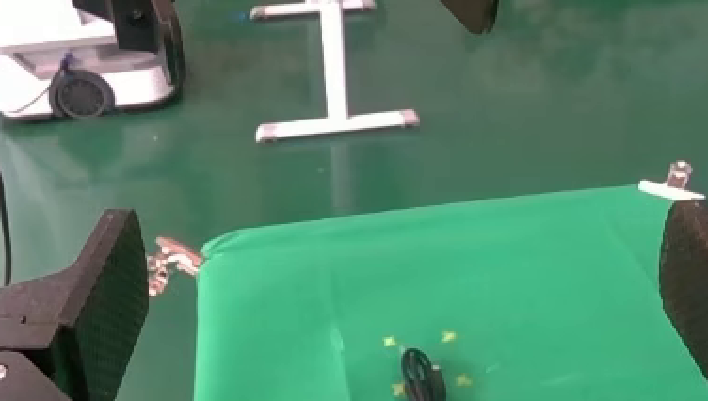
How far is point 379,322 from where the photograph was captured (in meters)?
0.860

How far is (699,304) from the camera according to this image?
5.34 inches

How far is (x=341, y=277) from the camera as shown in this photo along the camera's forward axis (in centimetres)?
92.4

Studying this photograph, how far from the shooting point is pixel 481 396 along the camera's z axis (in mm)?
775
